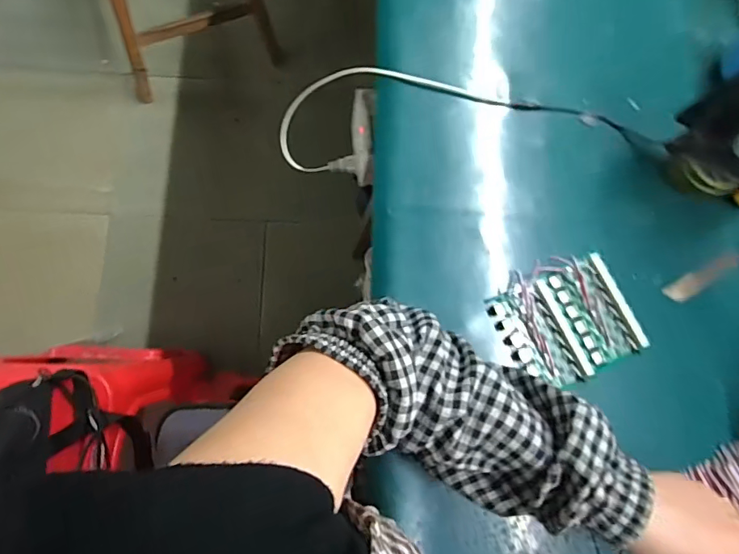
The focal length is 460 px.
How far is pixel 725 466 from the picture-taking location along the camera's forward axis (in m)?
0.452

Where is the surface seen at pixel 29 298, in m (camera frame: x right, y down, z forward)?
(-0.912, 0.058, 1.156)

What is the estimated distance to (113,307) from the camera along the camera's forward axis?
1.040 metres

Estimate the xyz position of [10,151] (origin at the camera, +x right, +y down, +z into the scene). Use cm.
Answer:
(-88.8, -31.1, 106.1)

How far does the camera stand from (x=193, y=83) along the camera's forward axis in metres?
1.183

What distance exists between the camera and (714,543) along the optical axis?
0.339 m

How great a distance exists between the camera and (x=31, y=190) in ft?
3.617

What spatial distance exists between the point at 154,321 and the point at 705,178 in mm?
1021

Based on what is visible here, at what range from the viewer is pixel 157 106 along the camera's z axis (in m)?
1.170

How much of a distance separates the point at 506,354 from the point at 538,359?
28 mm

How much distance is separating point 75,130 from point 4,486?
92.9 centimetres

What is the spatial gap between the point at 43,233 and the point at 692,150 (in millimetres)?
1348

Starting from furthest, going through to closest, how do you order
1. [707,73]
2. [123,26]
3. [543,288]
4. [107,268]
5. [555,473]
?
[107,268] > [123,26] > [707,73] > [543,288] > [555,473]

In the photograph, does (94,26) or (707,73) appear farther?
(94,26)

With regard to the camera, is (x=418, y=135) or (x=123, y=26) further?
(x=123, y=26)

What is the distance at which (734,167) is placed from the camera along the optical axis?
476mm

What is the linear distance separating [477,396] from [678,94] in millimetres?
471

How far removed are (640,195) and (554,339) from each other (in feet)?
0.689

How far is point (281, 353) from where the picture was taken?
35.5 cm

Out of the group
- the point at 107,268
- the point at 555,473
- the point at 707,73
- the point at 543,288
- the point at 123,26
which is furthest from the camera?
the point at 107,268

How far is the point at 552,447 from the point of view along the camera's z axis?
1.135ft

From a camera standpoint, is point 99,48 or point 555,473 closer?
point 555,473

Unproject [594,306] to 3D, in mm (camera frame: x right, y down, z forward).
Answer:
(210, 28, 463)
